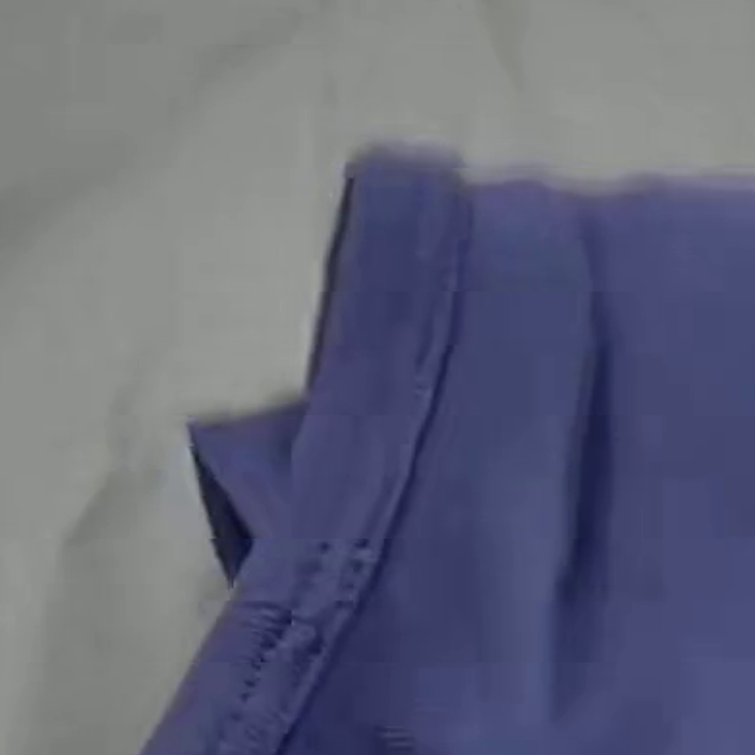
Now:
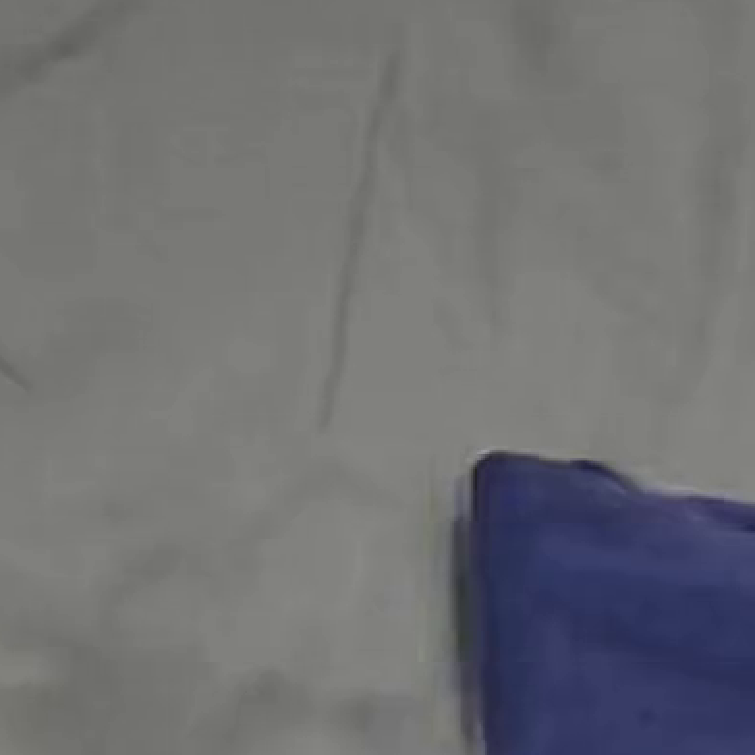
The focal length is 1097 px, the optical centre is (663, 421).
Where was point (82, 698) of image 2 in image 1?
[69, 685]
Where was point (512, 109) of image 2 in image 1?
out of view
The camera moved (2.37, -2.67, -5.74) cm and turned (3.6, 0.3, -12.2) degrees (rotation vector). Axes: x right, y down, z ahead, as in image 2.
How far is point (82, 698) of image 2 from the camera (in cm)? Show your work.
Same point in image 1: (69, 685)
Lens distortion: too large to triangulate
Depth ≈ 18.5 cm
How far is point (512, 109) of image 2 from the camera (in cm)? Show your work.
Same point in image 1: out of view, so can't triangulate
Depth ≈ 27.3 cm
